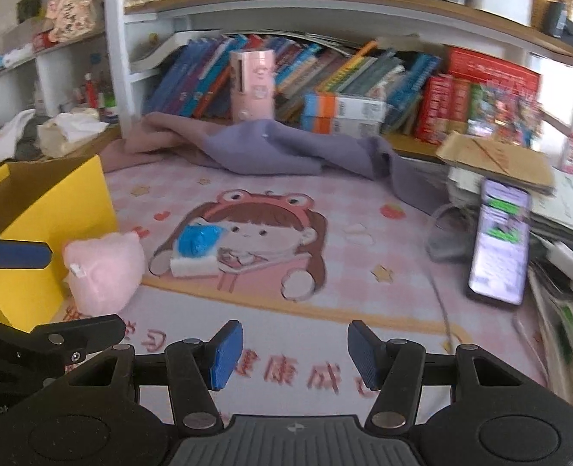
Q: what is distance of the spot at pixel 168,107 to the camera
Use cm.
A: 68.3 centimetres.
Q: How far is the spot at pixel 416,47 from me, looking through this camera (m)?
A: 0.542 metres.
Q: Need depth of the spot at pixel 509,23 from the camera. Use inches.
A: 13.6 inches.
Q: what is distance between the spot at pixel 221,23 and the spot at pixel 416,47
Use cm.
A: 48.2 centimetres.
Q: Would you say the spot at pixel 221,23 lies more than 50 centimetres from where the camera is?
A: Yes.
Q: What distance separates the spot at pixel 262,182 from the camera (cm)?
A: 50.8 centimetres.
